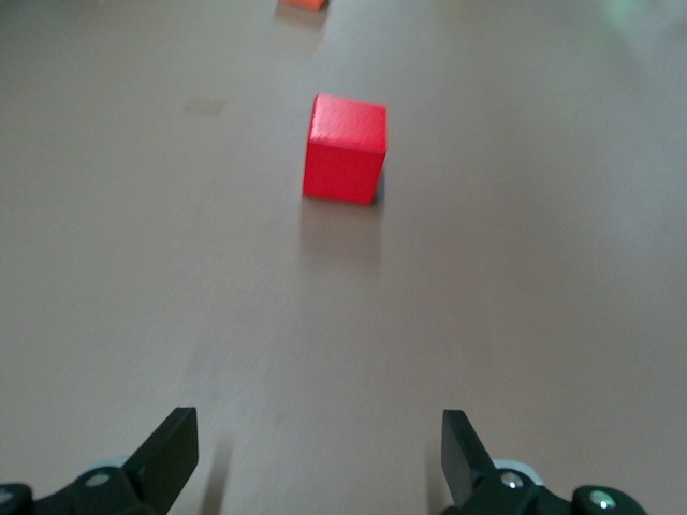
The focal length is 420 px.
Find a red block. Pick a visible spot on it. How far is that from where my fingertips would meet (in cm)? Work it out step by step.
Where the fingertips would meet: pixel (320, 419), depth ≈ 16.4 cm
Red block: pixel (347, 134), depth ≈ 25.2 cm
Ahead = object depth - fingertip depth = 25.2 - 16.4 = 8.8 cm
Right of the fingertips ≈ 1.1 cm
Down from the fingertips ≈ -14.0 cm
Distance = √(ahead² + right² + down²) = √(8.8² + 1.1² + (-14.0)²) = 16.6 cm
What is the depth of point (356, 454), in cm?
18.4
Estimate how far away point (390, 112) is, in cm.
36.2
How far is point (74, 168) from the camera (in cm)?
26.3
